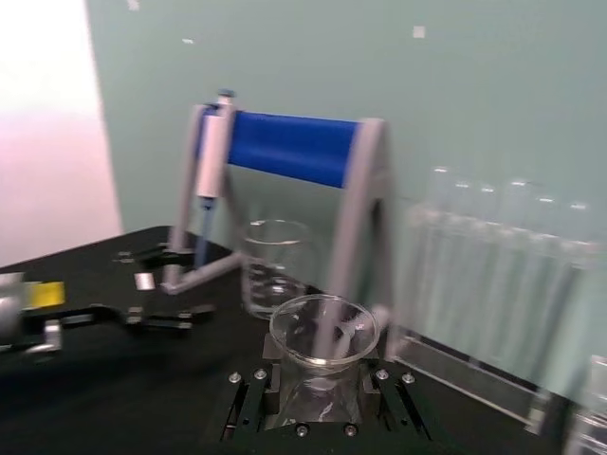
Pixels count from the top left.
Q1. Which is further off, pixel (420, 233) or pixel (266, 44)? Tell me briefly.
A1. I'd go with pixel (266, 44).

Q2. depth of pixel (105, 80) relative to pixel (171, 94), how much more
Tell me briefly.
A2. That's about 14.5cm.

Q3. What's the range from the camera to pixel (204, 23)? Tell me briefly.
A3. It's 60.3cm away.

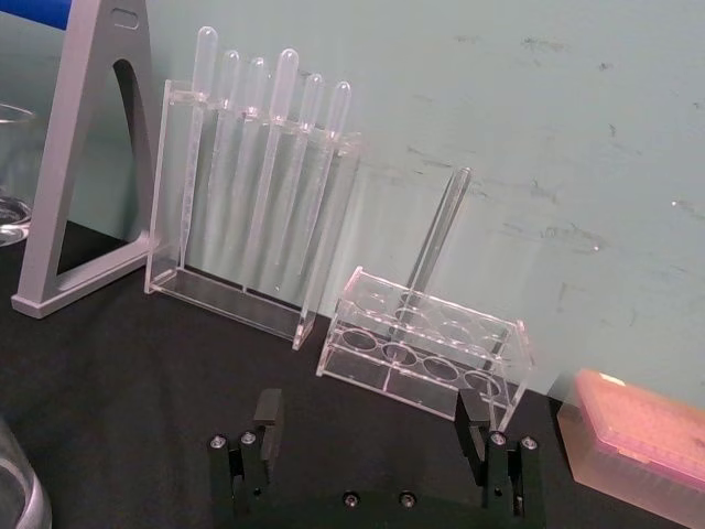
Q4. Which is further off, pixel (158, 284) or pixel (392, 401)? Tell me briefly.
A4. I'd go with pixel (158, 284).

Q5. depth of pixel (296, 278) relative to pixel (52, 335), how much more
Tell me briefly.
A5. That's about 12.4cm.

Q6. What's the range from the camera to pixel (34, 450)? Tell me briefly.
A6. It's 23.6cm away.

